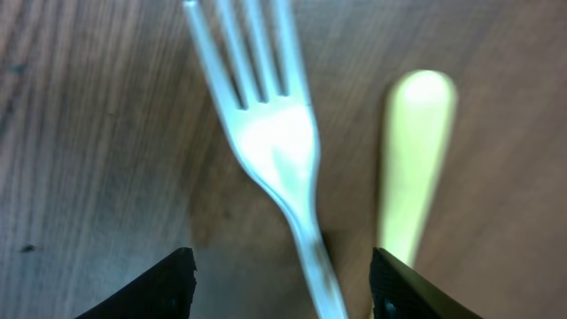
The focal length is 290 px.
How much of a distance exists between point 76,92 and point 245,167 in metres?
0.054

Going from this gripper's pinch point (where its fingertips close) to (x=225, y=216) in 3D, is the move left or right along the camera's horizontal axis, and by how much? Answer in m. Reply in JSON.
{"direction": "left", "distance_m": 0.020}

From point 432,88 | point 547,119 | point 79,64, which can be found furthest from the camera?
point 547,119

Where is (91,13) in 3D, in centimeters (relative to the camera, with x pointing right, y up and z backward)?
(-5.1, 3.9, -7.5)

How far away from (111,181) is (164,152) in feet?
0.064

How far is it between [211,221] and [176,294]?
0.094 ft

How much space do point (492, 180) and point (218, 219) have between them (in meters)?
0.119

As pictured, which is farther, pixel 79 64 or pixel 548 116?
pixel 548 116

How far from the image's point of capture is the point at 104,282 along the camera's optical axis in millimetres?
104

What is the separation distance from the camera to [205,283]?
4.46 inches

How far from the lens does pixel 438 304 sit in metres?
0.059

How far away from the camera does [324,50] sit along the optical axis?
0.300ft

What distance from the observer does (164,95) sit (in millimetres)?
86

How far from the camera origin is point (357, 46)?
9.3cm

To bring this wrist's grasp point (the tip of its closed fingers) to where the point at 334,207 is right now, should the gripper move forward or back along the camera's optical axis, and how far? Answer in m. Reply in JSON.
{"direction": "forward", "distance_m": 0.018}

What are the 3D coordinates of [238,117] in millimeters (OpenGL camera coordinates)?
(-14, 14, -91)

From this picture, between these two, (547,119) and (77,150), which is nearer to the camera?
(77,150)

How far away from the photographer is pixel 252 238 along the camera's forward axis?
0.111 metres

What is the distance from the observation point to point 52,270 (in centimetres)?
9.9

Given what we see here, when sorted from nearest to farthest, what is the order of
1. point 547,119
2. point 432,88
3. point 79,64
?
point 79,64
point 432,88
point 547,119

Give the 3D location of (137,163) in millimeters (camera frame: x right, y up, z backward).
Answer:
(-47, -1, -92)

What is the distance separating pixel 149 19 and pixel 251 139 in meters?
0.044

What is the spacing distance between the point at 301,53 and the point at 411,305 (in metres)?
0.075

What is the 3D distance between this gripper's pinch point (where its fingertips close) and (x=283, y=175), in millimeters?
29

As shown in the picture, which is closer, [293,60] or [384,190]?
[293,60]

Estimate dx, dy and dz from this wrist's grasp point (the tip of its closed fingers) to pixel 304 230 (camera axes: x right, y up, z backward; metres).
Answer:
(0.009, 0.007, -0.016)

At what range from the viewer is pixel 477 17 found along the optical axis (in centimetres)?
9.8
